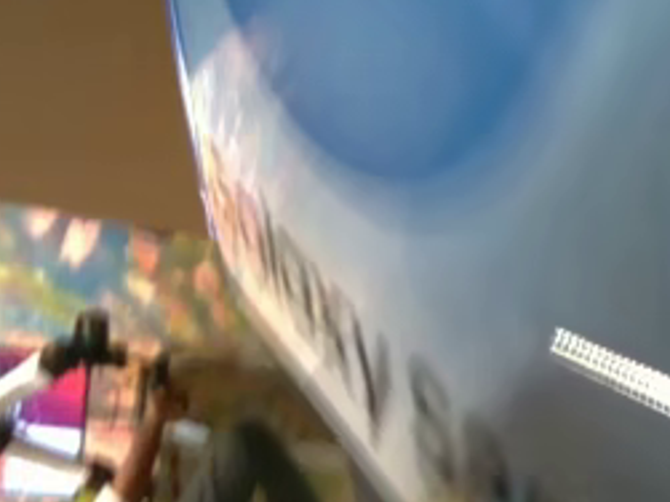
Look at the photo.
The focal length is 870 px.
The spot at (100, 212) and the spot at (190, 351): which one is nearer to the camera? Return JSON.
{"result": "spot at (100, 212)"}
Estimate how far from the lens the spot at (185, 265) is. Measure in m. Return JSON.
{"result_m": 2.88}
For this image, determine the depth of the spot at (44, 249). Measure in m. Return JSON.
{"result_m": 2.79}
what depth is the spot at (94, 140) at
Measure in m. Return JSON.
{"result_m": 0.82}
Could you estimate how far the spot at (100, 142) is from the camera? Measure in m. Return JSON.
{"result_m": 0.82}
